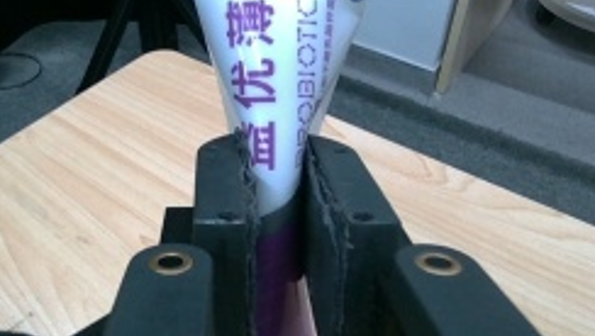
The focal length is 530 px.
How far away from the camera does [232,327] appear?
0.260 ft

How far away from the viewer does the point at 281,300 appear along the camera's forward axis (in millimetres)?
98

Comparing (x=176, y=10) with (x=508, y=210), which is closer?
(x=508, y=210)

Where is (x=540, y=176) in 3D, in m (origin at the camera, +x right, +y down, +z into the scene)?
(0.541, 0.018, 1.280)

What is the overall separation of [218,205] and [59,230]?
1.001ft

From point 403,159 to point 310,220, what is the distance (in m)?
0.324

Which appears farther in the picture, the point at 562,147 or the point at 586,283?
the point at 562,147

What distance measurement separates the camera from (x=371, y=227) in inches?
3.03

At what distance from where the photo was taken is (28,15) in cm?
150.1

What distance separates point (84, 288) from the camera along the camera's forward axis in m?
0.311

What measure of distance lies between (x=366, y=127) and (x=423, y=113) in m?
0.156

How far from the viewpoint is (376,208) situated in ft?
0.266

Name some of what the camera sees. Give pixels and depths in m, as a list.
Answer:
- tube (281, 10): 0.082 m

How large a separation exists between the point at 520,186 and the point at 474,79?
390 millimetres

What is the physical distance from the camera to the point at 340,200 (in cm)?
8.2

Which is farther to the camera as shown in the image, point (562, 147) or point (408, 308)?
point (562, 147)

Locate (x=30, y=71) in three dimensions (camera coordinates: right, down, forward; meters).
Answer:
(-0.851, -0.307, 1.586)

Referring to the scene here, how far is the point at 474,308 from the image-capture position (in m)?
0.065
